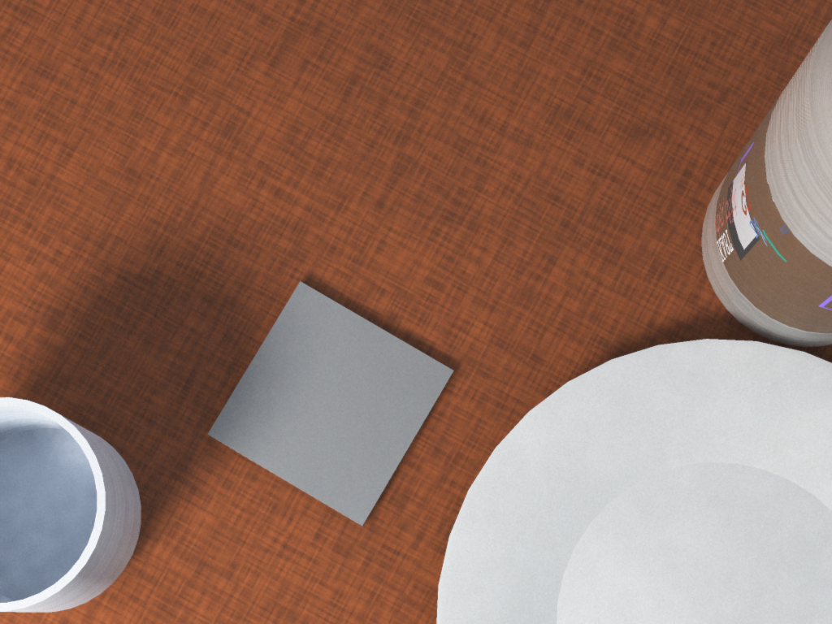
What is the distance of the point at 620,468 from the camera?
0.798 m

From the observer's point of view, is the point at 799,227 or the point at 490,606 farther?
the point at 490,606

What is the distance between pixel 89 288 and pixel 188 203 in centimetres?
5.5

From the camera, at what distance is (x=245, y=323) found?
81.5 cm

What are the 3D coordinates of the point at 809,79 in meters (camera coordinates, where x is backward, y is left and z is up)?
(-0.590, -0.120, 0.071)

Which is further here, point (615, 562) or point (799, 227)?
point (615, 562)

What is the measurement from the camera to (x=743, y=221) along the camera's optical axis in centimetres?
72.0

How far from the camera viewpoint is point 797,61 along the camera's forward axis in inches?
32.73

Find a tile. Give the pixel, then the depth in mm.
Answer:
[331,403], 804 mm

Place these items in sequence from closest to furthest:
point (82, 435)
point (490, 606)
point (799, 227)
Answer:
1. point (799, 227)
2. point (82, 435)
3. point (490, 606)

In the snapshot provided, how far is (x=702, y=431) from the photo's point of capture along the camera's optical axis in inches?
31.43

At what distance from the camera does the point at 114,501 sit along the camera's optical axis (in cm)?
73.3

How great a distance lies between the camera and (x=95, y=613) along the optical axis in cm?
79.6

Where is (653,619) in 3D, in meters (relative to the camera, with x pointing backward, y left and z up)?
(-0.791, -0.097, -0.126)

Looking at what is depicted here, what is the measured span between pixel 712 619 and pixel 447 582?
4.36 inches

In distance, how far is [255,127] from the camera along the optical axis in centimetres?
82.8

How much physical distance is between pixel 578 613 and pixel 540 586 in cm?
1.9

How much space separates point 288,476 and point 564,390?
11.9cm
